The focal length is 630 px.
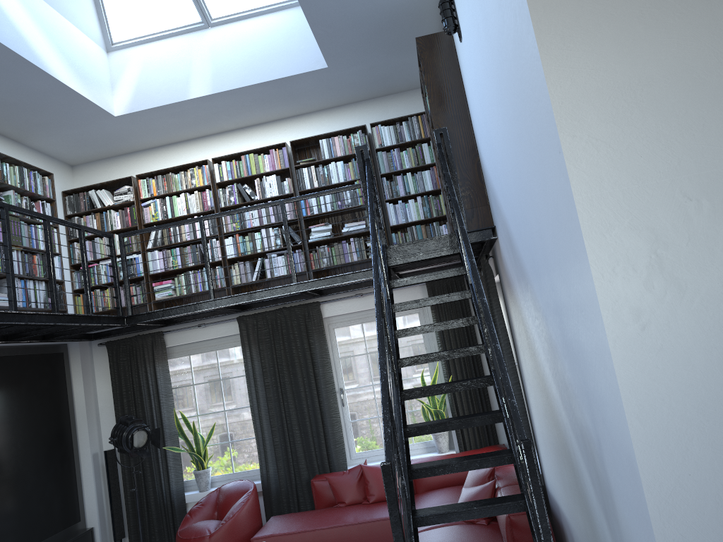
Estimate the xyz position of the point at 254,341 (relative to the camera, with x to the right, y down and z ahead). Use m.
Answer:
(-1.16, 1.04, 6.79)

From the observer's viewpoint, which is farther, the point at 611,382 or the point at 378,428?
the point at 378,428

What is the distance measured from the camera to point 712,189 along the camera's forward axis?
2.04 m

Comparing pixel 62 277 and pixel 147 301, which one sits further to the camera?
pixel 147 301

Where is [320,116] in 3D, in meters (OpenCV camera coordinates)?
(-0.46, -1.47, 7.14)

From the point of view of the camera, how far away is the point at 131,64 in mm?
6383

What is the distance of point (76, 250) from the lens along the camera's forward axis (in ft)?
23.1

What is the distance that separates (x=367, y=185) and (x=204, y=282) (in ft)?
9.75

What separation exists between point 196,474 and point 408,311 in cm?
287

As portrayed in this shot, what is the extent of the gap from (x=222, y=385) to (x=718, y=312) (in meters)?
5.86

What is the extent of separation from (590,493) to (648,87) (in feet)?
6.10

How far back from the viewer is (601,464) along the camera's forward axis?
99.3 inches

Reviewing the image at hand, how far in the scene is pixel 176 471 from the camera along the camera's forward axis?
671 centimetres

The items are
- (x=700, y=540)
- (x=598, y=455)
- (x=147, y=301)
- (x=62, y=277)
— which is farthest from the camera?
(x=147, y=301)

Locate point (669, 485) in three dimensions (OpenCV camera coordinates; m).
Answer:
(0.96, 0.74, 1.94)

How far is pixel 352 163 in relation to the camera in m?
6.73

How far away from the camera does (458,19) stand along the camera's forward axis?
4372 millimetres

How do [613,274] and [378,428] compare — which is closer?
[613,274]

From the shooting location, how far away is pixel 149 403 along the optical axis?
6.83 meters

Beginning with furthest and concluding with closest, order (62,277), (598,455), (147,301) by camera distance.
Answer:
1. (147,301)
2. (62,277)
3. (598,455)

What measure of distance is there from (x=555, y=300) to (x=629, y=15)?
4.03 feet

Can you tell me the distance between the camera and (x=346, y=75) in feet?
20.8

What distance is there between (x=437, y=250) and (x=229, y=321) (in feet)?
10.5
